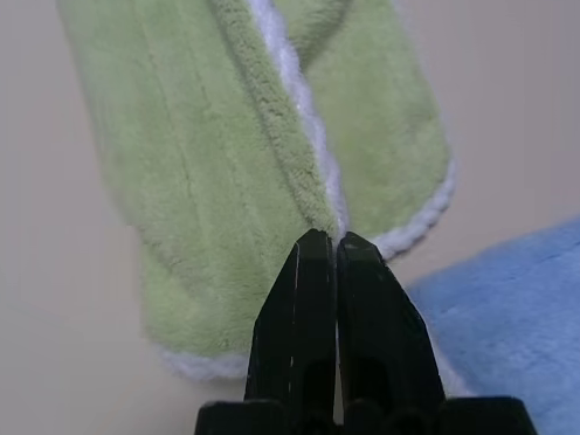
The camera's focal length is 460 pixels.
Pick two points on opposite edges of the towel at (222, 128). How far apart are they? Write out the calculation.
Physical span ≈ 14.3 cm
Endpoints: (100, 162), (421, 74)
Span in pixels = √((421 - 100)² + (162 - 74)²) = 333 px
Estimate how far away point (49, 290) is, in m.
0.158
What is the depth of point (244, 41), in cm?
15.7
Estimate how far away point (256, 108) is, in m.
0.160
